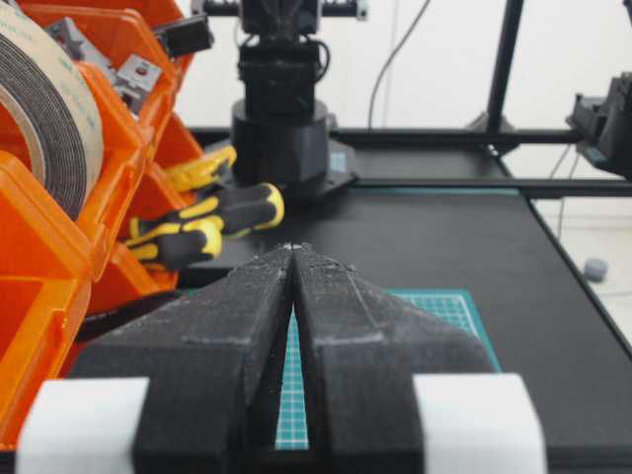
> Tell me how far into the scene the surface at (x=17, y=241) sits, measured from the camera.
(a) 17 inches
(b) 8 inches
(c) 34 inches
b
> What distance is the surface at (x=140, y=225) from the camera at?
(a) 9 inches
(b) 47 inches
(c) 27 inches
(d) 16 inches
d
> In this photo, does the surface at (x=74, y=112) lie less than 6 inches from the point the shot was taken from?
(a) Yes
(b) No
b
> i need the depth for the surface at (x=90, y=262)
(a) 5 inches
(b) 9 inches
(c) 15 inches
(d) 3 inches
b
